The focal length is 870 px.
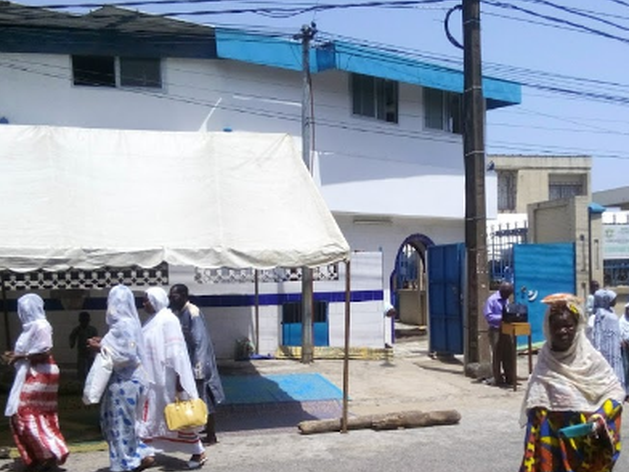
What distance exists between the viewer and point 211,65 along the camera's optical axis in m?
17.6

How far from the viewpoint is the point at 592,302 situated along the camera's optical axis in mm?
11217

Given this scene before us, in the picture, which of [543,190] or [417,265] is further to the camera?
[543,190]

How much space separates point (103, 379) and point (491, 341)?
21.9 ft

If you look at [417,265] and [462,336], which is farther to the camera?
[417,265]

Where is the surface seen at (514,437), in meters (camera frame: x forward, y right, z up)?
(8.80, 2.03, -2.05)

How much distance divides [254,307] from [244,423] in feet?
16.4

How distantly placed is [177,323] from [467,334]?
6.37 metres

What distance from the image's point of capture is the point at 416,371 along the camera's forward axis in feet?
44.6

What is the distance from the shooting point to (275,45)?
17.6 meters

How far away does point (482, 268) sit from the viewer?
12629mm

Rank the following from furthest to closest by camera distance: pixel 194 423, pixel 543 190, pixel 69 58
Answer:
pixel 543 190 > pixel 69 58 > pixel 194 423

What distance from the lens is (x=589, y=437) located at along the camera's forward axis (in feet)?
15.7

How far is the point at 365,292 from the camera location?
596 inches

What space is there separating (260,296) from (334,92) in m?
5.92

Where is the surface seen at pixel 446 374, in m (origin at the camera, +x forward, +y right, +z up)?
(13.24, 2.02, -2.12)

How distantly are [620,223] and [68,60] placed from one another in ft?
36.6

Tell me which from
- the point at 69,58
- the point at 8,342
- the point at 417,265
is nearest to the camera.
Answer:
the point at 8,342

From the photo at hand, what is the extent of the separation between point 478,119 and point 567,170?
27.2 meters

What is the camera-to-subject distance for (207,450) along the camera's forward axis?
8599mm

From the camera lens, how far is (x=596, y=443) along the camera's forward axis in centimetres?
480

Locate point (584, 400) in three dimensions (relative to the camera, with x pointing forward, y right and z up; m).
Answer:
(4.86, 1.52, -0.93)
